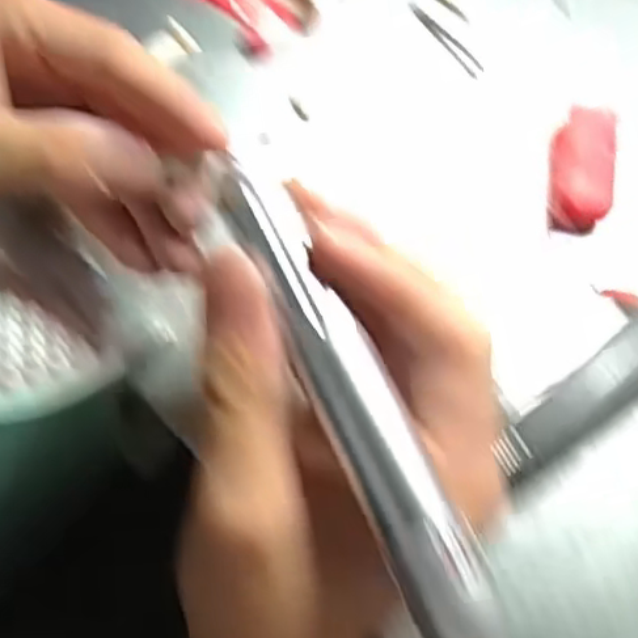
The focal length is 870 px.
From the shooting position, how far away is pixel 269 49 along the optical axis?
318mm

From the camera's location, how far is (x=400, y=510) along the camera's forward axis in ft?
0.61

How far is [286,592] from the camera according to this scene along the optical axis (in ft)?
0.63

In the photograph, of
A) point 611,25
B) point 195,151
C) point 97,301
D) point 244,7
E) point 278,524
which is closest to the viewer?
point 278,524

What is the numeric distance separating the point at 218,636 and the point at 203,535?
2.6cm

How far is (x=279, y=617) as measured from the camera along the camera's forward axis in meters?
0.19

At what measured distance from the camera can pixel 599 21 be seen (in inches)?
14.32

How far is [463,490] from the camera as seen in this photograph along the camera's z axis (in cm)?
19.8

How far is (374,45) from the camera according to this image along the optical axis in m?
0.33

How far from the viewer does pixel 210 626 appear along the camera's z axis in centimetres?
19.6

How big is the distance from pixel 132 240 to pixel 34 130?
40mm

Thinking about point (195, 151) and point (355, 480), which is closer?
point (355, 480)

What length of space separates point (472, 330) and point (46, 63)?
0.13 metres

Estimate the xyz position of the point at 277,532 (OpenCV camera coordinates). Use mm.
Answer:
(-9, 45, 187)

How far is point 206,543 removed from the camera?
188mm

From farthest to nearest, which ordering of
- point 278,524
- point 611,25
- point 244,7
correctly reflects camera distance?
point 611,25 > point 244,7 > point 278,524

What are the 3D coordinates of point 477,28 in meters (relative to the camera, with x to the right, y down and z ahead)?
(0.065, -0.120, 0.354)

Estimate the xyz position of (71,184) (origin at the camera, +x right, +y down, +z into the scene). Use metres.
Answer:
(-0.066, -0.036, 0.225)

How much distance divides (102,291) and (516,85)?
0.671ft

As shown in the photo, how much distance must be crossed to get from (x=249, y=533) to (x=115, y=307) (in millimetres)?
111

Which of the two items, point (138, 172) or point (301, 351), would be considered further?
point (138, 172)

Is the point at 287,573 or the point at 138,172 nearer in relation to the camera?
the point at 287,573

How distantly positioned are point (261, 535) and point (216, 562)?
12mm
